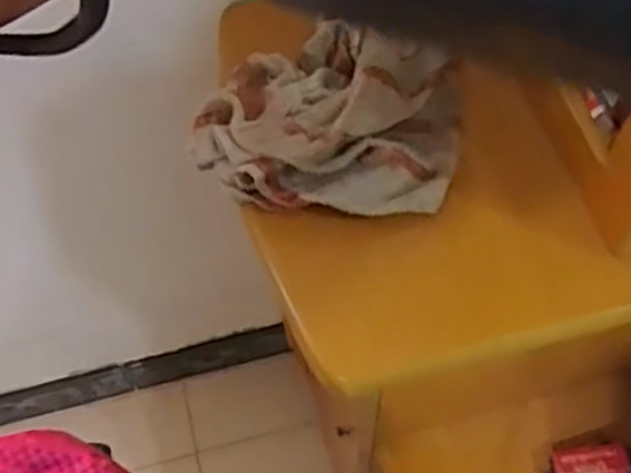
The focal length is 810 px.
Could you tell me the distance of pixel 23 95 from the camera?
77.8cm

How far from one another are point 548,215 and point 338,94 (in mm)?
172

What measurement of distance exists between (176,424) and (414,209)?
0.890m

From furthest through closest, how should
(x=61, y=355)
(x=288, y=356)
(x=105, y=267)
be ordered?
1. (x=288, y=356)
2. (x=61, y=355)
3. (x=105, y=267)

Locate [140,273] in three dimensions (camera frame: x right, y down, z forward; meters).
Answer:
(-0.241, 0.051, 1.115)

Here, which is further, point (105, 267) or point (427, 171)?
point (105, 267)

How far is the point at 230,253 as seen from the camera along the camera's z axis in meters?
1.125

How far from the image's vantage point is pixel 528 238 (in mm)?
590

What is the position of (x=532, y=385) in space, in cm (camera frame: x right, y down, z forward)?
(19.8, 13.6, 75.0)

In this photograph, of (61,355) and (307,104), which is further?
(61,355)

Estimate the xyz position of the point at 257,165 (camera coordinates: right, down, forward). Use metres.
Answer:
(-0.041, -0.050, 0.570)

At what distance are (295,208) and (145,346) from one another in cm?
75.7

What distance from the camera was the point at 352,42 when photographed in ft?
2.007

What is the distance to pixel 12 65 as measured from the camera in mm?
739

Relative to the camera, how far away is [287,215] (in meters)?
0.602

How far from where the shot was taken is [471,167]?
2.059ft

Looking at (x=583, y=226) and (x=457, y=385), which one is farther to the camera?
(x=457, y=385)

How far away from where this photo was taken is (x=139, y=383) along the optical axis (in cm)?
137.2

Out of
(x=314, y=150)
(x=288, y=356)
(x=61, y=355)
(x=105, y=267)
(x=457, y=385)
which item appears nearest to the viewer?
(x=314, y=150)

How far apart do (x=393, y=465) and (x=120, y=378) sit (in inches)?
27.84

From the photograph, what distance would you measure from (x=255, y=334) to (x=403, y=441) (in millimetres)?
606

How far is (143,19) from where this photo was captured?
728 millimetres

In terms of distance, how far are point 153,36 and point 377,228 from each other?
299 millimetres
